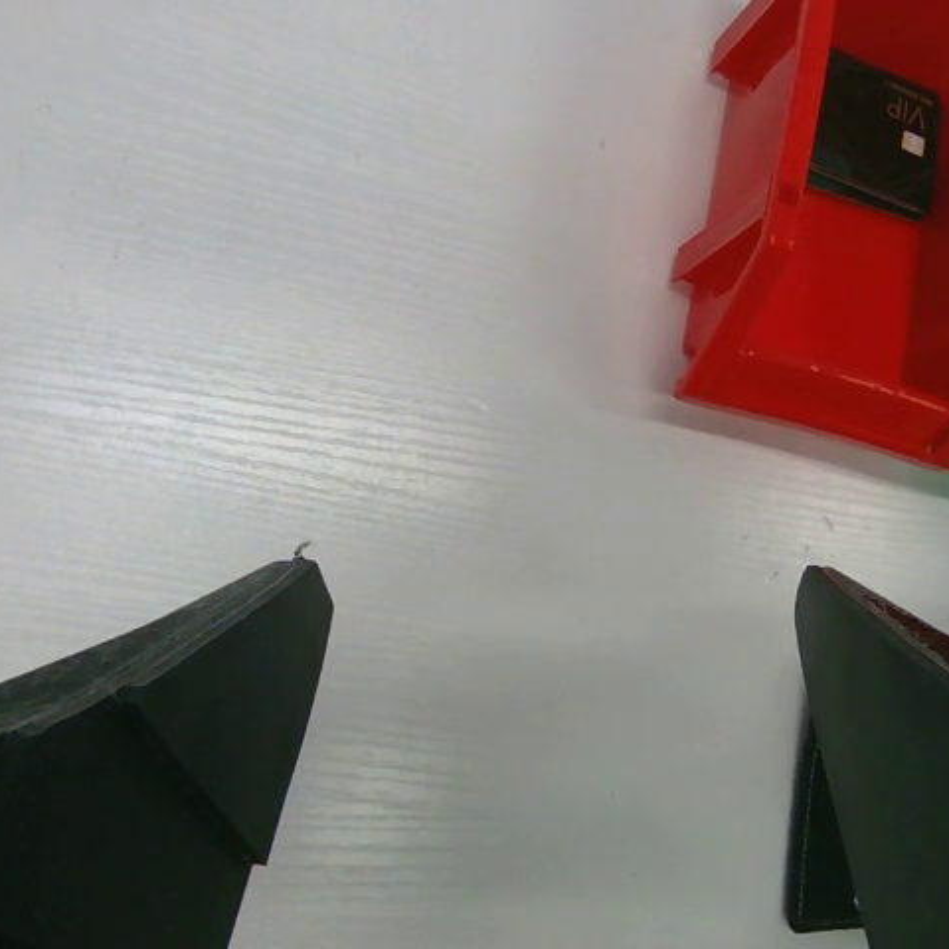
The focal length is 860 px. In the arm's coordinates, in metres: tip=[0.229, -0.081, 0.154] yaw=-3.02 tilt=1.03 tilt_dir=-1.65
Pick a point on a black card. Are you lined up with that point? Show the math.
Black card: at (878, 117)
Spot straight below the gripper: (435, 577)
Error right in the image ~ 0.176 m
Error up in the image ~ 0.191 m
Image right, in the arm's axes = (cos(yaw), sin(yaw)) = (cos(-3.02), sin(-3.02)) = (-0.993, -0.121)
Image up, in the arm's axes = (-sin(yaw), cos(yaw)) = (0.121, -0.993)
Move = error right * image right + error up * image up = 0.176 * (-0.993, -0.121) + 0.191 * (0.121, -0.993) = (-0.152, -0.211) m
Goal = tip + move = (0.229, -0.081) + (-0.152, -0.211) = (0.077, -0.292) m
Length of the move = sqrt((-0.152)**2 + (-0.211)**2) = 0.260 m
Lined up (within 0.02 m)? 0.260 >= 0.02, so no
